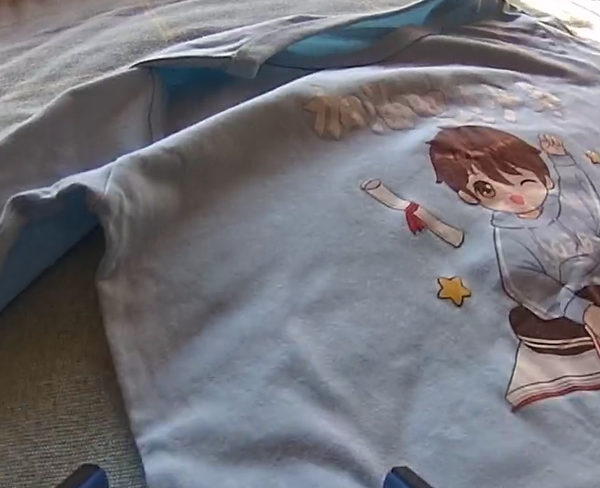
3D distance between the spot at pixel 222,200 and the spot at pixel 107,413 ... 100 mm
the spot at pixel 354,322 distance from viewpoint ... 200 mm
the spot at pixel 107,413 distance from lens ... 172 mm
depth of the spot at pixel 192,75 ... 285 mm
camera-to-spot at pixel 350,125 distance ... 276 mm
